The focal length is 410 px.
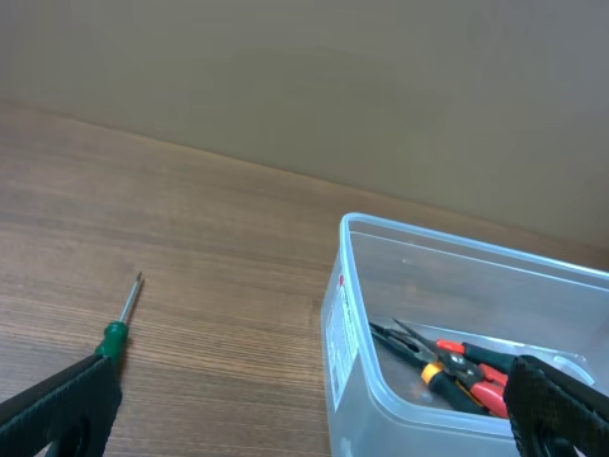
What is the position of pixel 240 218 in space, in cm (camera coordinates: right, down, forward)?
(-7.2, -1.1, 47.0)

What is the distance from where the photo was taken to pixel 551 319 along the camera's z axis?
0.39 meters

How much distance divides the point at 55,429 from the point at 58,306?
263mm

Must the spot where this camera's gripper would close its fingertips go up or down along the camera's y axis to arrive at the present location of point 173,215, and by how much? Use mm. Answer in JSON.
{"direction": "up", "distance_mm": 48}

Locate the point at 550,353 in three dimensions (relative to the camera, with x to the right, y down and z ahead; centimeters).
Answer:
(25.2, 12.8, 41.2)

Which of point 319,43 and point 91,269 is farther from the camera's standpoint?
point 319,43

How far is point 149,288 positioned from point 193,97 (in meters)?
0.32

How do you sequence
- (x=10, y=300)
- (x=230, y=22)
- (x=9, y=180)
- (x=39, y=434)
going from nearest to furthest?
(x=39, y=434), (x=10, y=300), (x=9, y=180), (x=230, y=22)

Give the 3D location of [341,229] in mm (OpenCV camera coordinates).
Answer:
(28, 0, 309)

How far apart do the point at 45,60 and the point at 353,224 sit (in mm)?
476

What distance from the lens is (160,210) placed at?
1.446 ft

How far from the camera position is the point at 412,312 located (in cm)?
38.6

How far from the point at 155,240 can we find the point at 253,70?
0.28 metres

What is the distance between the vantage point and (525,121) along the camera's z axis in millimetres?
586

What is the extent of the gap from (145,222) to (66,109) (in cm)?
27.8

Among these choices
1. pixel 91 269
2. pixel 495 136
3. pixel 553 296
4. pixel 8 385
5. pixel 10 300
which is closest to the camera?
pixel 8 385

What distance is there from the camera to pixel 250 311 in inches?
13.76

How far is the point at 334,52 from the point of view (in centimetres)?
53.7

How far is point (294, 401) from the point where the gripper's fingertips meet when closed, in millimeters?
210

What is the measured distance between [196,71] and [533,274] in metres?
0.47

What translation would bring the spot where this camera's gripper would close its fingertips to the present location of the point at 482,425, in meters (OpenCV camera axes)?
(0.086, 0.062, 0.102)

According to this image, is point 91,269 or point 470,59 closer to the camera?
point 91,269

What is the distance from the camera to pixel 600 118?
1.918ft

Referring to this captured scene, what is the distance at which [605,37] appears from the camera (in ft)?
1.73

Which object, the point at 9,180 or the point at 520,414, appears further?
the point at 9,180

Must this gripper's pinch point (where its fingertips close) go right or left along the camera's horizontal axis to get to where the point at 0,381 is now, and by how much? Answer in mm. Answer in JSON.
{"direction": "left", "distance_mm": 180}

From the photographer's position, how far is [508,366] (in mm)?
350
